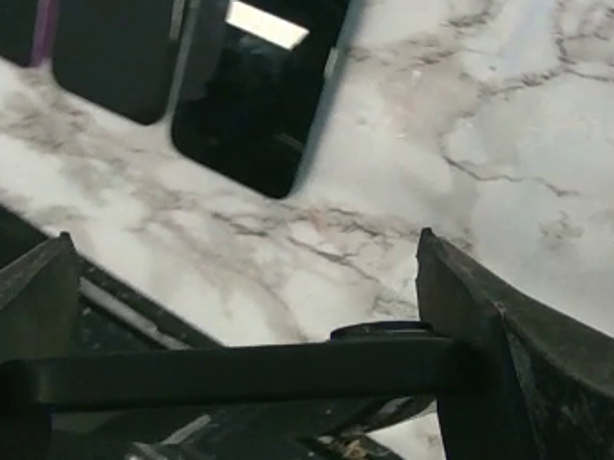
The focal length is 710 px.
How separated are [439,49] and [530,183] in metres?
0.07

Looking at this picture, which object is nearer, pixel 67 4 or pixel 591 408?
pixel 591 408

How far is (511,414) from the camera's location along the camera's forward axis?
0.310 ft

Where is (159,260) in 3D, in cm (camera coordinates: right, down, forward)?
(-7.8, 1.6, 37.7)

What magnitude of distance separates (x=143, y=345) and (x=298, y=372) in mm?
321

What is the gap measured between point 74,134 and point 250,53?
12.0cm

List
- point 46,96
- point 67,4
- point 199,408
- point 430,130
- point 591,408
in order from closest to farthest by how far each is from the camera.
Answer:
point 591,408 < point 199,408 < point 430,130 < point 67,4 < point 46,96

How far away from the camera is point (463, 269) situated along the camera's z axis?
12.2 centimetres

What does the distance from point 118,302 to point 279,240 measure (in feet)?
0.37

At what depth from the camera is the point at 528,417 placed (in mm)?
89

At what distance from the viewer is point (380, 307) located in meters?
0.34

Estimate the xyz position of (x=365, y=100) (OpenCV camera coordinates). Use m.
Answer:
(0.025, -0.056, 0.305)

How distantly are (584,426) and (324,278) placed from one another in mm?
271

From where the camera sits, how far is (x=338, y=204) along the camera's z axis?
1.073 ft

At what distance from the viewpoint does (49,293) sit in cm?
12.9

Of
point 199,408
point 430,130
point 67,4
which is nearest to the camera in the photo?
point 199,408

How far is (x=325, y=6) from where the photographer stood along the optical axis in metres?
0.29

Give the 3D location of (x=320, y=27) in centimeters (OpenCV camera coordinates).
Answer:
(0.6, -8.4, 29.0)

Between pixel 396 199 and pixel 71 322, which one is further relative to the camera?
pixel 396 199

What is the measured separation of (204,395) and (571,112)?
22.5cm

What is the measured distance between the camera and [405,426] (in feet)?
1.17

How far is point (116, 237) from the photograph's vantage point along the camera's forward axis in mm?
383

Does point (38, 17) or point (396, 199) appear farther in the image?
point (38, 17)
